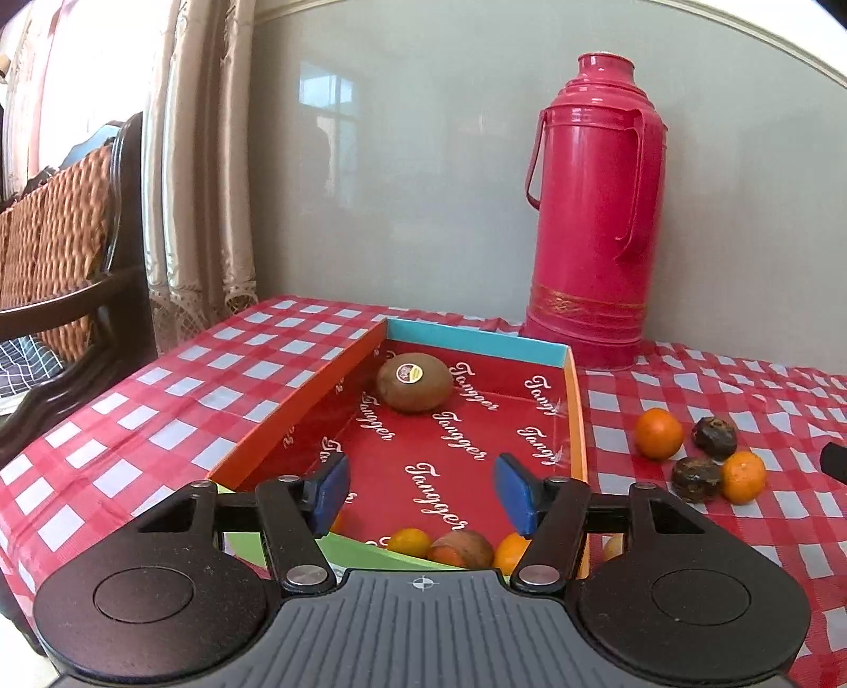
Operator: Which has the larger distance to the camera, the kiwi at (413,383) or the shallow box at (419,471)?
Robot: kiwi
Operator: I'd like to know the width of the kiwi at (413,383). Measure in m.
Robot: 0.061
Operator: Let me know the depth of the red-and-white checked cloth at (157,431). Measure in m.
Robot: 0.276
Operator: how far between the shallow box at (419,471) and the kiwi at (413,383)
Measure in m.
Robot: 0.071
